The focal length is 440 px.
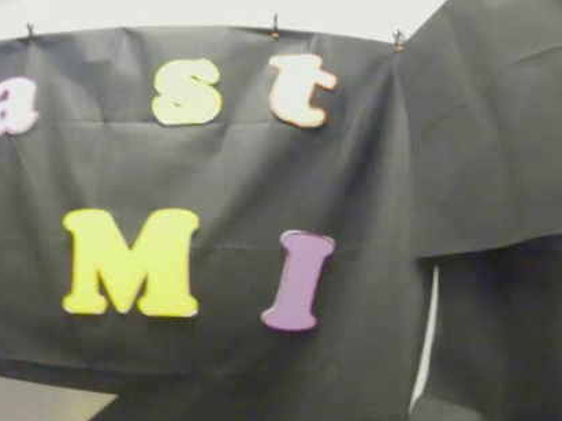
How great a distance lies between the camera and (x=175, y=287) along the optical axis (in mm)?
1055

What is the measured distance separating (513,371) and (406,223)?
1.662ft

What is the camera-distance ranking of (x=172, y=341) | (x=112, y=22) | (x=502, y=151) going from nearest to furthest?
1. (x=502, y=151)
2. (x=172, y=341)
3. (x=112, y=22)

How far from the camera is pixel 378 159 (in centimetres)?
116.9

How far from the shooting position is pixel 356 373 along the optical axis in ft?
3.438

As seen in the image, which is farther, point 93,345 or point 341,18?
point 341,18

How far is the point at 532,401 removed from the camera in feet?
2.273

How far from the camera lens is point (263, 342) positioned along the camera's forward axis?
105.5cm

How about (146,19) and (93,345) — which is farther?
(146,19)

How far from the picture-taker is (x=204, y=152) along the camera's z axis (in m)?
1.137

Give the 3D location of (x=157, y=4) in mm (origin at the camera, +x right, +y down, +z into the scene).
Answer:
(-383, -862, 1360)

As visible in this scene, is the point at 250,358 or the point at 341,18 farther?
the point at 341,18

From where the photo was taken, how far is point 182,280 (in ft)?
3.476

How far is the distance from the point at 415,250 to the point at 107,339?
2.752 ft

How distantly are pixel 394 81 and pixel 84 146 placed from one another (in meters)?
0.902

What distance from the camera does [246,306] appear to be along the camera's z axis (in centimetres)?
106.7

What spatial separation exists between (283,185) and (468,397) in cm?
74.8

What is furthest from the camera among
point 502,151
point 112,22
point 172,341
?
point 112,22

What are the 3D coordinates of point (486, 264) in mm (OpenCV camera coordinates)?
(470, 117, 918)

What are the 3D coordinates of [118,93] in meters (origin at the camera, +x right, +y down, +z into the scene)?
(-0.447, -0.406, 1.177)

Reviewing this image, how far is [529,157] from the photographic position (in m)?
0.724

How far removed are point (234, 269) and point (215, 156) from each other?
1.117 feet

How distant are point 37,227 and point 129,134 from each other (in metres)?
0.386
